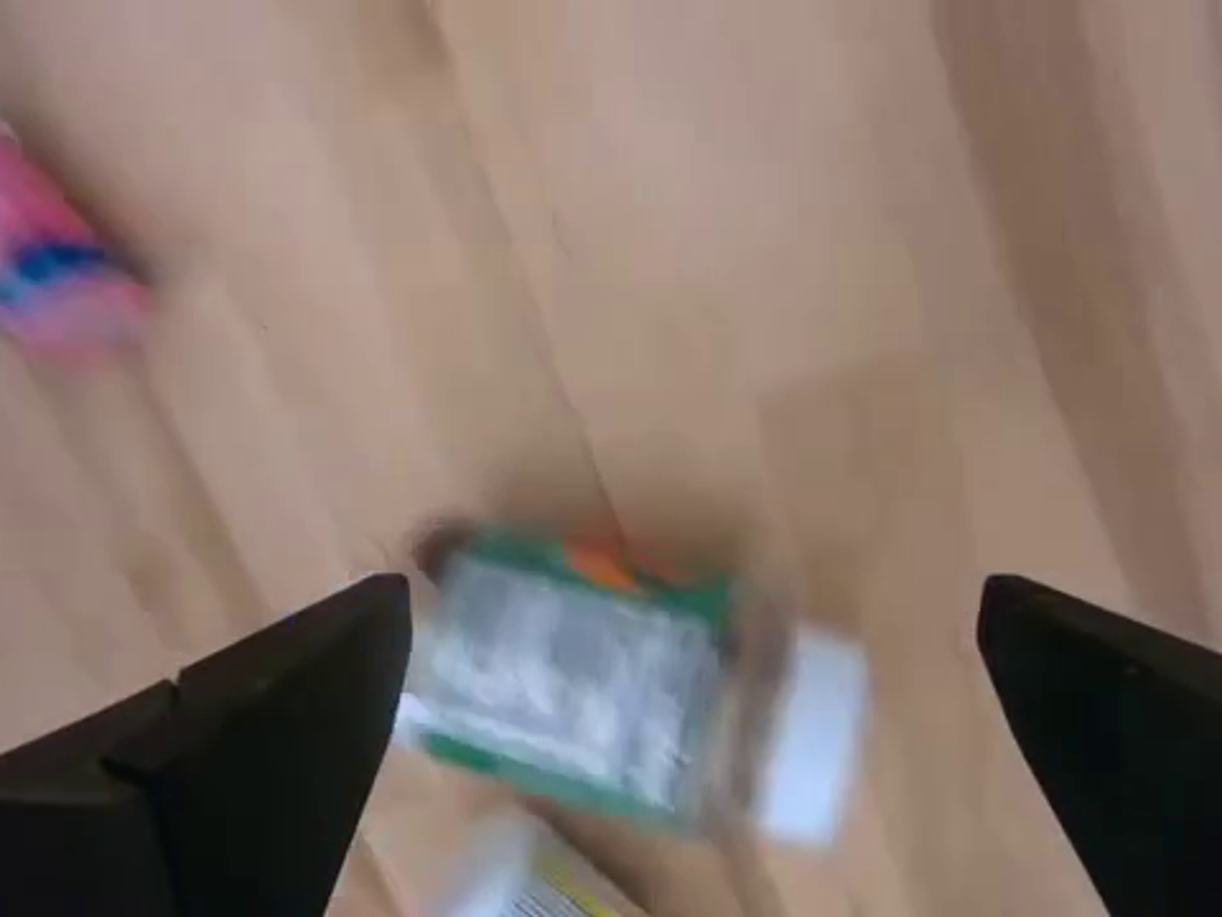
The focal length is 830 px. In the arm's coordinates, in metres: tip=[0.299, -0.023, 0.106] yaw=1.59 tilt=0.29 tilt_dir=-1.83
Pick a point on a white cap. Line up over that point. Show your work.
White cap: pixel (833, 686)
Spot straight below the gripper: (789, 417)
Offset right in the picture ≈ 0.017 m
Offset up in the picture ≈ -0.072 m
Picture right, in the arm's axes = (cos(yaw), sin(yaw)) = (cos(1.59), sin(1.59)) = (-0.019, 1.000)
Picture up, in the arm's axes = (-sin(yaw), cos(yaw)) = (-1.000, -0.019)
Move = offset right × picture right + offset up × picture up = 0.017 × (-0.019, 1.000) + (-0.072) × (-1.000, -0.019) = (0.072, 0.018) m
Goal = tip + move = (0.299, -0.023) + (0.072, 0.018) = (0.371, -0.005) m
Length of the move = √(0.072² + 0.018²) = 0.074 m
Already lined up (within 0.02 m)? 0.074 ≥ 0.02, so no
